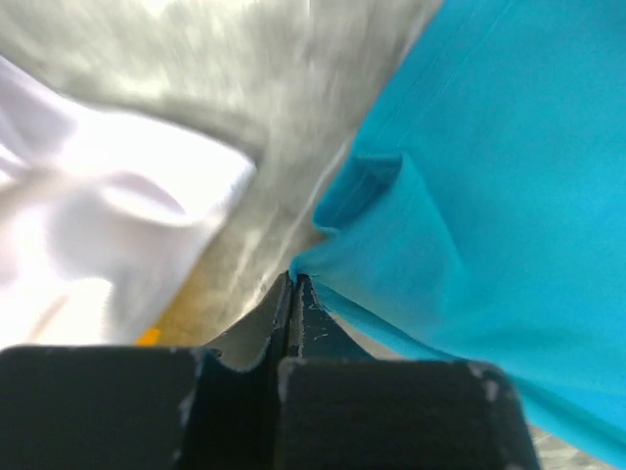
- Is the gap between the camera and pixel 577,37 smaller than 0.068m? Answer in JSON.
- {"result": false}
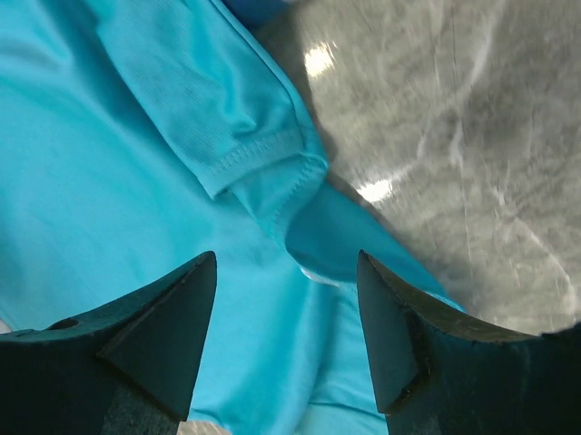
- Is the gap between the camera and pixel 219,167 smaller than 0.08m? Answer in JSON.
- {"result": false}
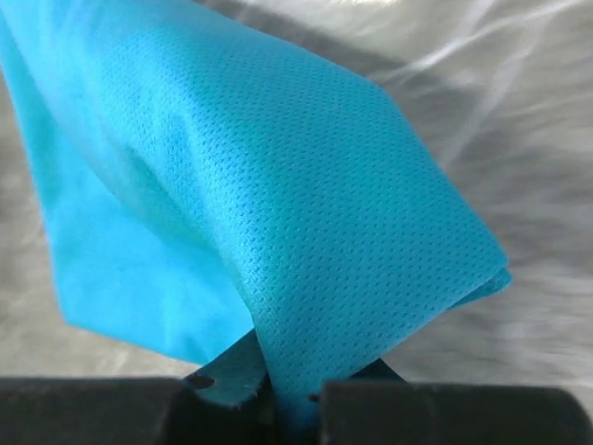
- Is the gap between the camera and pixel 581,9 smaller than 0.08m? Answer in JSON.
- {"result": false}
